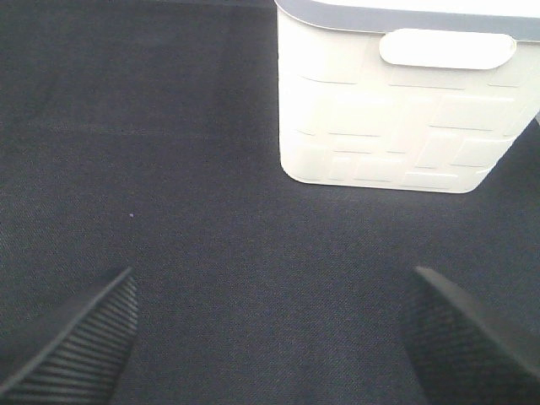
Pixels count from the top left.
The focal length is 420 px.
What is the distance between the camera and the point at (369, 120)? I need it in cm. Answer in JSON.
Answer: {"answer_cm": 36.3}
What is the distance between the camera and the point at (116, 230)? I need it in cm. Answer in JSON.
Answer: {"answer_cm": 41.3}
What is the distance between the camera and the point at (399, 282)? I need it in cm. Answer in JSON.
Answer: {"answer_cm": 38.9}
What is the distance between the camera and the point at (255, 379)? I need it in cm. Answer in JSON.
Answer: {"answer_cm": 33.3}
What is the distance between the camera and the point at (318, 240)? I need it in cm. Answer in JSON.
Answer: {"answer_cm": 41.5}
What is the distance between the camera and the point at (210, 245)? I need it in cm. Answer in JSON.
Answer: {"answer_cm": 40.6}
